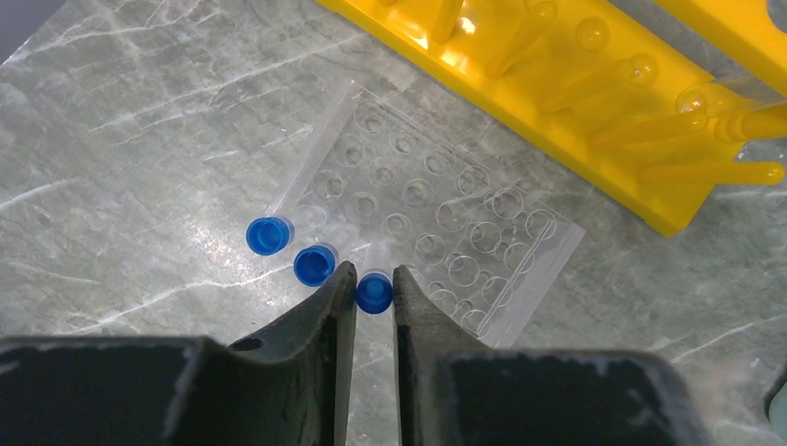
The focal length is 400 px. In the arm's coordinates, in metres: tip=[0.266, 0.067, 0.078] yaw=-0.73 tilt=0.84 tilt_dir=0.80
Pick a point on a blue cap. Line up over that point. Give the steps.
Blue cap: pixel (374, 295)
Where the gripper would land: (376, 272)
Error right in the image: about -0.002 m
Error up in the image: about -0.004 m
Image right, in the arm's axes = (cos(yaw), sin(yaw)) = (cos(-0.73), sin(-0.73)) = (0.745, -0.667)
Image up, in the arm's axes = (-sin(yaw), cos(yaw)) = (0.667, 0.745)
Move = error right * image right + error up * image up = -0.002 * (0.745, -0.667) + (-0.004) * (0.667, 0.745) = (-0.004, -0.002) m
Goal = tip + move = (0.266, 0.067) + (-0.004, -0.002) = (0.262, 0.065) m
Length of the move = sqrt((-0.004)^2 + (-0.002)^2) = 0.004 m
Already lined up (within 0.02 m)? 0.004 < 0.02, so yes
